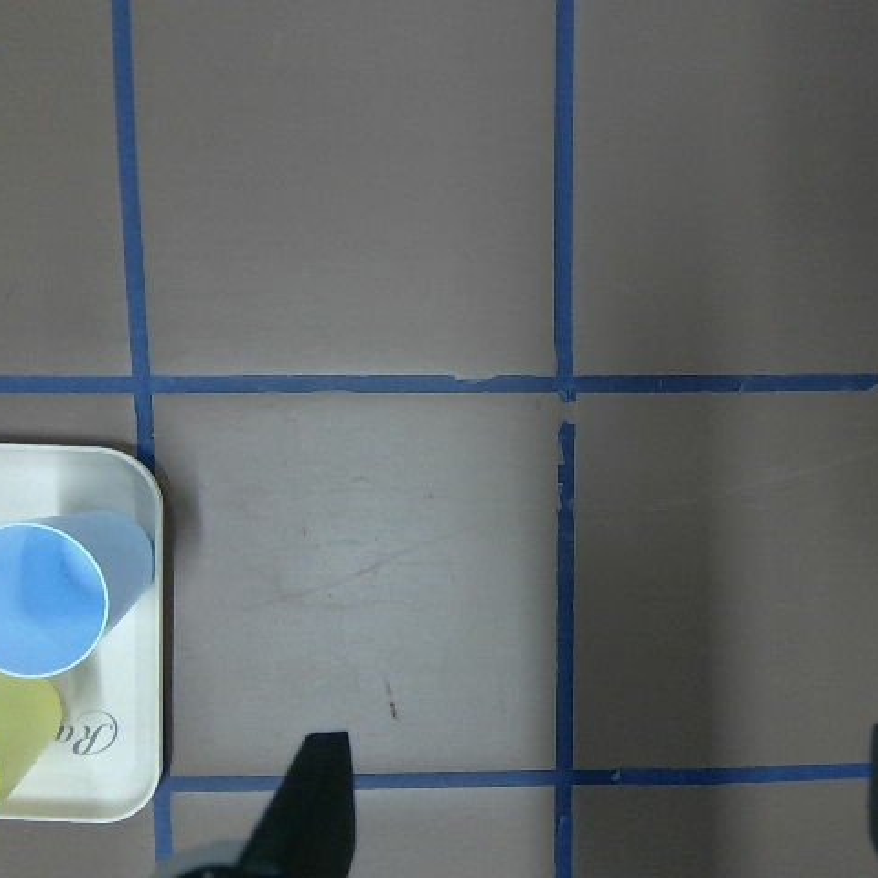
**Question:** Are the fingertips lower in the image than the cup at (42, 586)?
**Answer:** Yes.

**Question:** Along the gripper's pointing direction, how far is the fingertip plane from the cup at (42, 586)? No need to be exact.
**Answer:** Looks like 0.30 metres.

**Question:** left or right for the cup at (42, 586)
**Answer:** For the cup at (42, 586), it's left.

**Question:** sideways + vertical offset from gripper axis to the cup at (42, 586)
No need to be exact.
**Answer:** Go 0.29 metres to the left and 0.06 metres down.

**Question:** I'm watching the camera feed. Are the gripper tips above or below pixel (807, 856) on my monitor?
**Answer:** The gripper tips appear above pixel (807, 856) in the picture.

